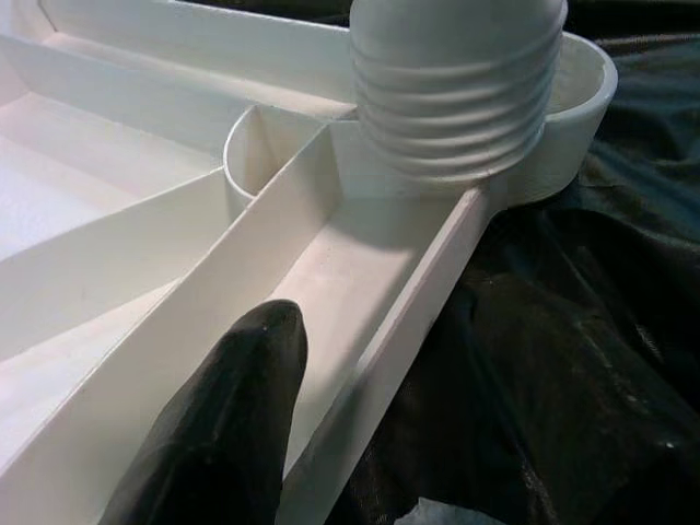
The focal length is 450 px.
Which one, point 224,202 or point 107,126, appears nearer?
point 224,202

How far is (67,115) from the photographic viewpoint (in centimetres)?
25.2

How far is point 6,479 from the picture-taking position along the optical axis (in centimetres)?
9.4

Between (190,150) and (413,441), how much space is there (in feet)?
0.560

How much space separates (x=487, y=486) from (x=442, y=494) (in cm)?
1.1

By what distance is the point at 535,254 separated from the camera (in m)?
0.155

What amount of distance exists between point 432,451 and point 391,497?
0.016m

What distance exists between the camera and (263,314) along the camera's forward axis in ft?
0.277

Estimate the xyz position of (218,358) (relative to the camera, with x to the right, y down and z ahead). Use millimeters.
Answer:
(-22, 16, 71)

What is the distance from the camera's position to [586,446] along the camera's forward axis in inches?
2.42

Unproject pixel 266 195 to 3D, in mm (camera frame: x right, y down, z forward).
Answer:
(-29, -22, 147)

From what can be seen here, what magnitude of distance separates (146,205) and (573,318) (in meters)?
0.139

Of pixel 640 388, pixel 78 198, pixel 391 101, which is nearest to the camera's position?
pixel 640 388

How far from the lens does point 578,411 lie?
0.064 metres

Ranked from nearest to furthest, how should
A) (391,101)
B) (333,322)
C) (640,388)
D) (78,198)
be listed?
(640,388) → (391,101) → (333,322) → (78,198)

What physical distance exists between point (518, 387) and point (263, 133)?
150 mm

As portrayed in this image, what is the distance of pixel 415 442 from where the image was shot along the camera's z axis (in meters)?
0.120

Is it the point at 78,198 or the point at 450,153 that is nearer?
the point at 450,153

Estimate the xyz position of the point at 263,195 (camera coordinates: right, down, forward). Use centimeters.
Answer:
(-3.0, -2.2, 14.6)

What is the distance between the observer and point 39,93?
268 millimetres

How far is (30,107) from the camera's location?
0.866 ft

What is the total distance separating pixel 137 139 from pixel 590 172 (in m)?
0.214
